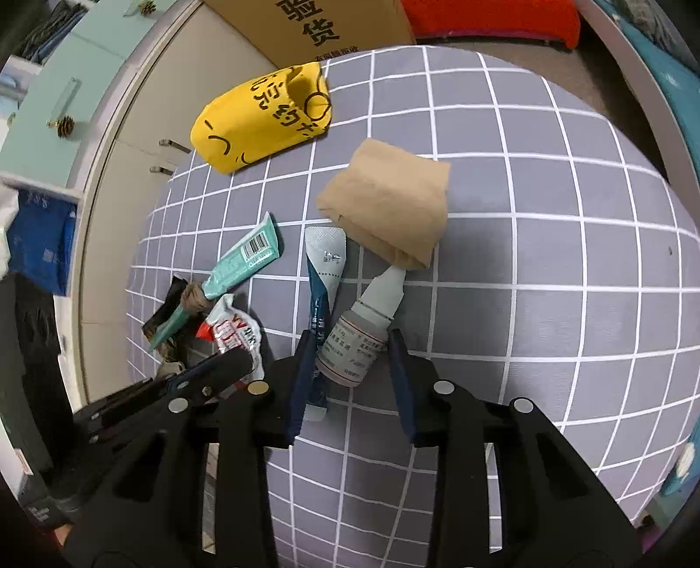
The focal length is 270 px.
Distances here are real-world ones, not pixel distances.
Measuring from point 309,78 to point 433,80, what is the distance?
0.080 meters

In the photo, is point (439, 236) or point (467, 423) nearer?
point (467, 423)

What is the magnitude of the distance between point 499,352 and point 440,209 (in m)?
0.070

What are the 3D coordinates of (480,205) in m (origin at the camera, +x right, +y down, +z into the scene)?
(0.061, -0.031, 0.117)

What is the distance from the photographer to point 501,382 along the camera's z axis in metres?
0.103

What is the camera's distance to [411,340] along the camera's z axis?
0.406 feet

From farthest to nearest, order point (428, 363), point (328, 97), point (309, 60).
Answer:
point (309, 60)
point (328, 97)
point (428, 363)

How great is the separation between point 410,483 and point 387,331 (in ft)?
0.295

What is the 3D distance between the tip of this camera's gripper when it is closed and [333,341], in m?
0.015

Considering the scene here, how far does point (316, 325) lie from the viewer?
0.416ft

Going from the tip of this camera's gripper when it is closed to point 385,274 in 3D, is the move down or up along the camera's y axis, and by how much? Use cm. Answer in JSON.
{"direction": "up", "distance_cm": 3.4}

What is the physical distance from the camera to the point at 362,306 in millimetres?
121

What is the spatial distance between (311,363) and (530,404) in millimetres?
82

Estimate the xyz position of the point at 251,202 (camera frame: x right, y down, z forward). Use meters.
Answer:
(-0.072, -0.047, 0.178)

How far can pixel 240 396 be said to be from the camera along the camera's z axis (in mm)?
71

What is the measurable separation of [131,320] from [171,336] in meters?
0.165

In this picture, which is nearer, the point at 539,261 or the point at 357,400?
the point at 539,261

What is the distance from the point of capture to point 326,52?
664 mm

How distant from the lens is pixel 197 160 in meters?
0.222

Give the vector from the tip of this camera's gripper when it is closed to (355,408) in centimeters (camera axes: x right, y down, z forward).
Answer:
(0.0, 3.8, 0.1)

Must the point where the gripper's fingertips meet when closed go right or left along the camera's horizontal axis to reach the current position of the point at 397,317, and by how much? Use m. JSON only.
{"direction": "right", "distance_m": 0.021}

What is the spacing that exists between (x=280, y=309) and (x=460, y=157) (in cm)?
13.2

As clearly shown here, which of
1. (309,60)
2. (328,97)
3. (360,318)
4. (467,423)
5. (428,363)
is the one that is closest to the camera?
(467,423)

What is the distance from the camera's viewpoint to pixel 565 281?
96mm

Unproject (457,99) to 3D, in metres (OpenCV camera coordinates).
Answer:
(0.060, -0.098, 0.125)

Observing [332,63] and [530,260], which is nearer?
[530,260]

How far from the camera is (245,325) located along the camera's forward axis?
150 mm
